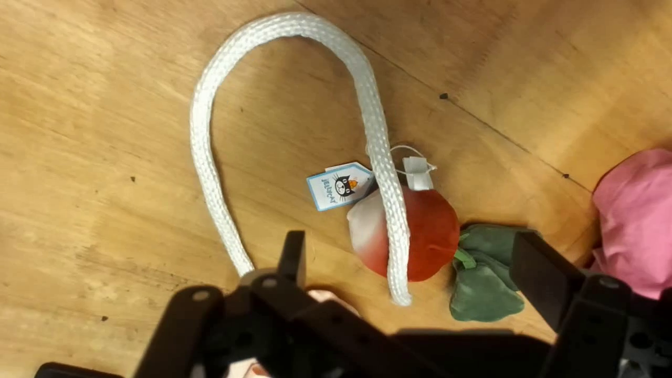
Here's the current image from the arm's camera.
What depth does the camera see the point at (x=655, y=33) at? approximately 28.8cm
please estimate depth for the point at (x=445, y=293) approximately 38.7cm
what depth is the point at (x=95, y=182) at approximately 27.7cm
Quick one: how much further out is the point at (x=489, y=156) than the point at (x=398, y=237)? approximately 6.3cm
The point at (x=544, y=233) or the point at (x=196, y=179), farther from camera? the point at (x=544, y=233)
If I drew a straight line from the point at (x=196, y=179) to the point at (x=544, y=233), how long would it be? approximately 31.9cm
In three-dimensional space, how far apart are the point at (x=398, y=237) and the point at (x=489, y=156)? approximately 12.1cm
